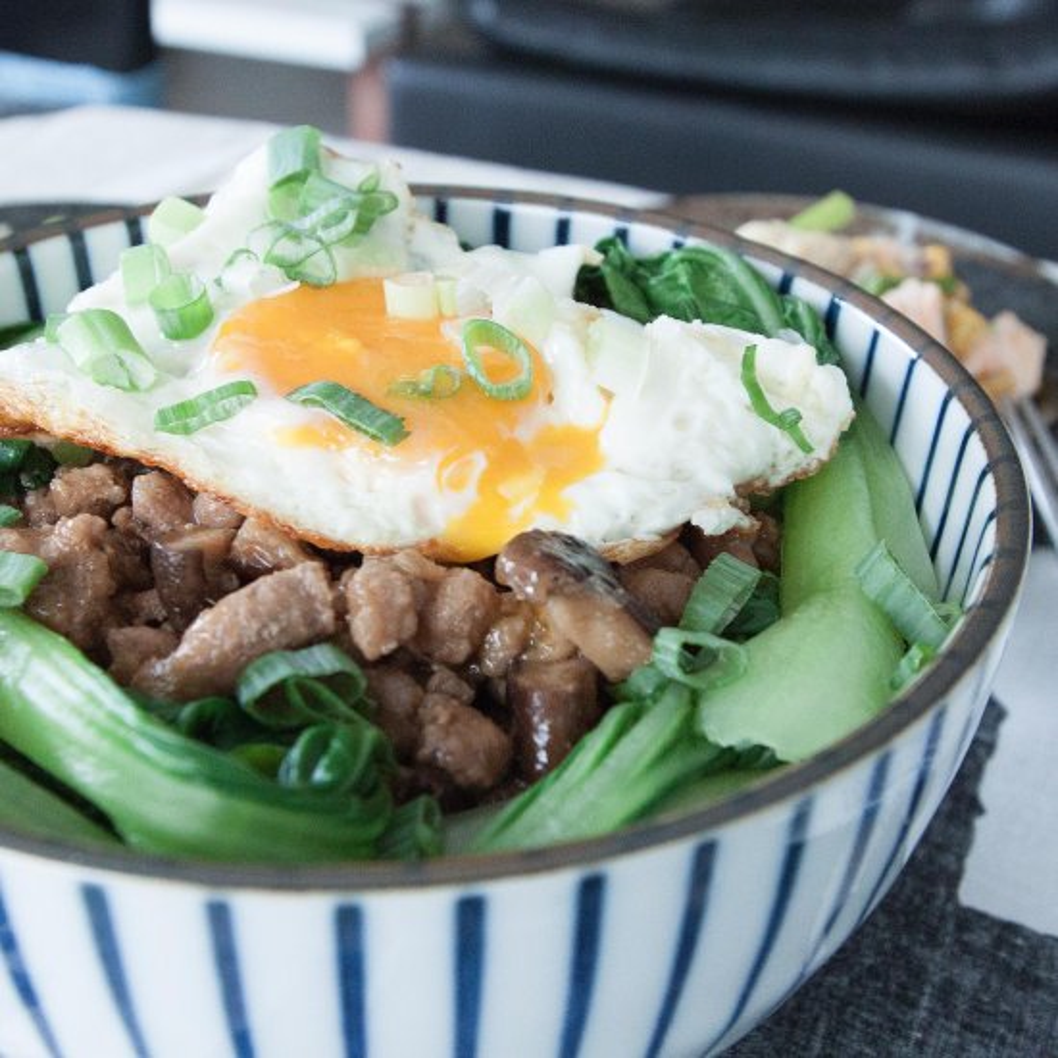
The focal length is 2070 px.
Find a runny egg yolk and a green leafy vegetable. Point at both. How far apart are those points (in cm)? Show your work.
Runny egg yolk: pixel (433, 426), depth ≈ 28.0 cm
Green leafy vegetable: pixel (697, 293), depth ≈ 32.0 cm
Gap in the image plane ≈ 4.5 cm
Depth gap = 32.0 − 28.0 = 4.0 cm
Straight-line distance = √(gap in the image plane² + depth gap²) = √(4.5² + 4.0²) = 6.0 cm
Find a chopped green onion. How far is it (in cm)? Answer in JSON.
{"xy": [301, 672], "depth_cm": 24.7}
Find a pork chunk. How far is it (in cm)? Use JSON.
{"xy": [243, 633], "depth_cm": 25.3}
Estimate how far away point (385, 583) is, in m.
0.259
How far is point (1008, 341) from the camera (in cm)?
41.6
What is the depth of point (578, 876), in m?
0.205
